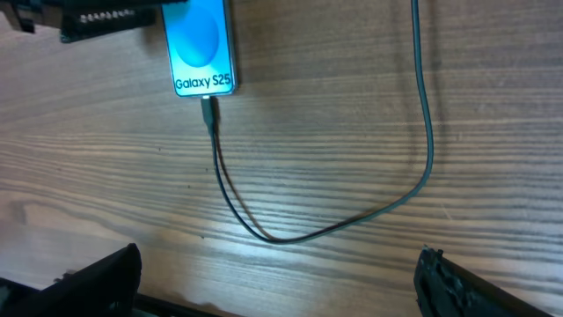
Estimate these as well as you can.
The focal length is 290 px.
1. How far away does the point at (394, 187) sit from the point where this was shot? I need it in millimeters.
228 mm
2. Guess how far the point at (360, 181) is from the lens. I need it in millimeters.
238 mm
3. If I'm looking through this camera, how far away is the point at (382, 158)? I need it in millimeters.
226 mm
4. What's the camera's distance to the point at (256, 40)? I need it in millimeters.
241 mm
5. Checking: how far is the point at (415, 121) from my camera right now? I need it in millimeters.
210 mm
